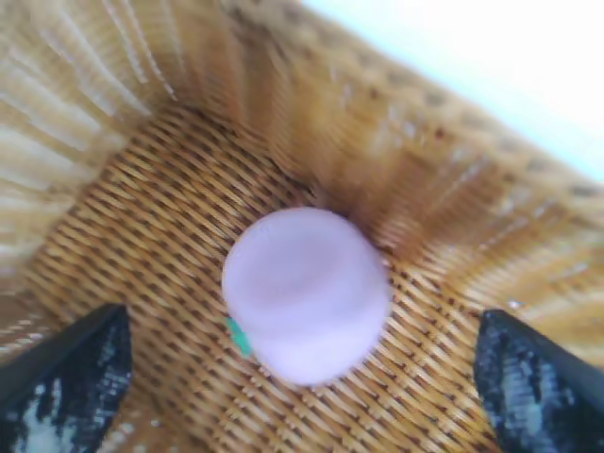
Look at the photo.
- depth check: the surface at (x=478, y=370) beyond the surface at (x=547, y=142)?
- nope
- Checking: how far is the surface at (x=507, y=60) from my camera right now? No need to be exact.
- 9 in
- What is the depth value of the surface at (x=150, y=374)? No need to be exact.
- 8 in
